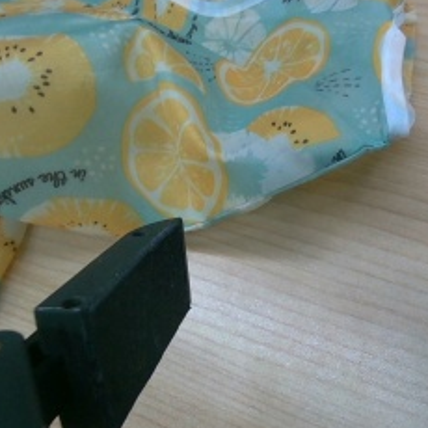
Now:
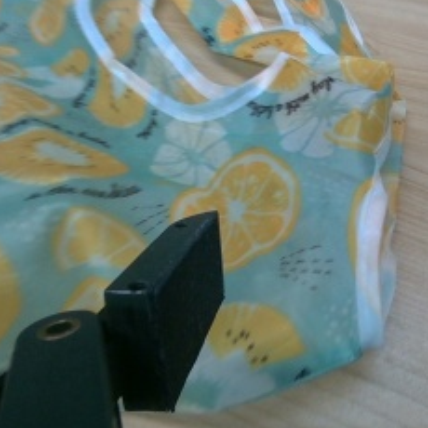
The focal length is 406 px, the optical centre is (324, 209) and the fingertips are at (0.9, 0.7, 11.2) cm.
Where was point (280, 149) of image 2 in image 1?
[310, 14]
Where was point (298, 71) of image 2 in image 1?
out of view
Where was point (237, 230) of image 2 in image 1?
[275, 75]
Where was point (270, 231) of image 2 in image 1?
[304, 70]
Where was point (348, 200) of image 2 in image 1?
[372, 35]
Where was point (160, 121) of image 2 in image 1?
[200, 24]
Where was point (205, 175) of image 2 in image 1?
[242, 57]
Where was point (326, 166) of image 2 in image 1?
[352, 15]
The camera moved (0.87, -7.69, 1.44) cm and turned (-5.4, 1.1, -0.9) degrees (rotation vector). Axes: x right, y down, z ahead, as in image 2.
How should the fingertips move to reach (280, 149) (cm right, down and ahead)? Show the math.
Match in image 1: (310, 14)
Lens distortion: small
Corrected for the turn = (310, 14) rotated by (5.4, -1.1, 0.9) degrees = (305, -36)
Parallax in y = -36 - 149 = -185 px
Pixels from centre = -36 - 209 = -245 px
Depth = (focal length * move down - pixels from centre * move ahead) / parallax = (406 * (-7.69) - (-245) * 1.44) / (-185) = (-3122.14 - (-352.8)) / (-185) = -2769.34 / (-185) = 15.0 cm
Right of the camera = (x - centre x) * depth / focal length = (280 - 324) * 15.0 / 406 = -1.6 cm
Down from the camera = (y - centre y) * depth / focal length = (149 - 209) * 15.0 / 406 = -2.2 cm
From the fingertips = (right, down, depth) - fingertips = (-1.6, -2.2, 15.0) - (0.9, 0.7, 11.2) = (-2.5, -2.9, 3.8) cm
Is that point where the fingertips would close? no
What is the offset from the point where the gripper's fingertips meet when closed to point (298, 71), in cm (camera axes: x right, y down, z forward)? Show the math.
Match in image 1: out of view, so can't triangulate
Depth ≈ 16.4 cm
Right of the camera = (x - centre x) * depth / focal length = (298 - 324) * 16.4 / 406 = -1.1 cm
Down from the camera = (y - centre y) * depth / focal length = (71 - 209) * 16.4 / 406 = -5.6 cm
From the fingertips = (right, down, depth) - fingertips = (-1.1, -5.6, 16.4) - (0.9, 0.7, 11.2) = (-2.0, -6.3, 5.2) cm
Is that point where the fingertips would close? no
